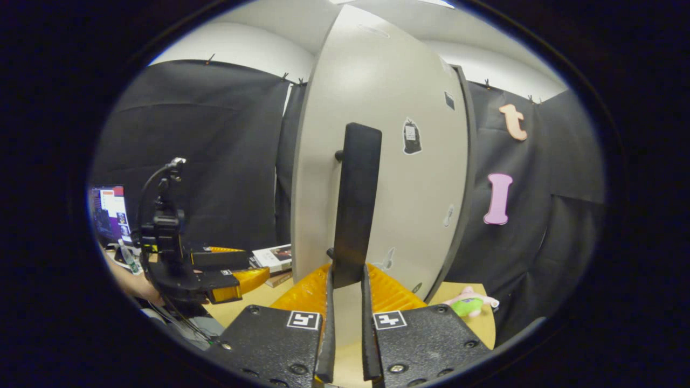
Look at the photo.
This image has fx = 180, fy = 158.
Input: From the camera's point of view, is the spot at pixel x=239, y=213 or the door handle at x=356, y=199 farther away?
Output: The spot at pixel x=239, y=213.
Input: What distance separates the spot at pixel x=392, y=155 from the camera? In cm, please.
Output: 16 centimeters.
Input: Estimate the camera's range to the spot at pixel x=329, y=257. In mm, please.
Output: 145 millimeters.
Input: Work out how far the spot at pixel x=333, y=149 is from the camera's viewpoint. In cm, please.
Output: 13 centimeters.
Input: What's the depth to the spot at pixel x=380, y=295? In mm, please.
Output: 88 millimeters.
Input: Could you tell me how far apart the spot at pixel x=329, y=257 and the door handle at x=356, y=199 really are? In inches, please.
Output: 3 inches.
